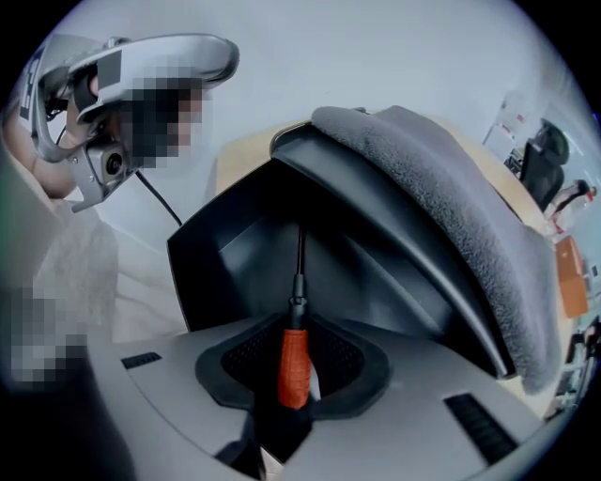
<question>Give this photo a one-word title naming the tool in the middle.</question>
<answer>Screwdriver</answer>
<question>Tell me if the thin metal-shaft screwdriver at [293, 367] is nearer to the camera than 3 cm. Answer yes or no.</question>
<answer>No</answer>
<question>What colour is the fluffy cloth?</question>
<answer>Grey</answer>
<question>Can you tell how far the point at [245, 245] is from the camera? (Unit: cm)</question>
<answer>14.7</answer>
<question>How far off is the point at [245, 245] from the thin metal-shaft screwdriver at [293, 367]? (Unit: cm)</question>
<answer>12.2</answer>
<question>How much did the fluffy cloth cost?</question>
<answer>The photo doesn't show a price, so I can't tell what the cloth cost.</answer>
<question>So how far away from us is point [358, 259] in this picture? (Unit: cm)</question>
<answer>12.1</answer>
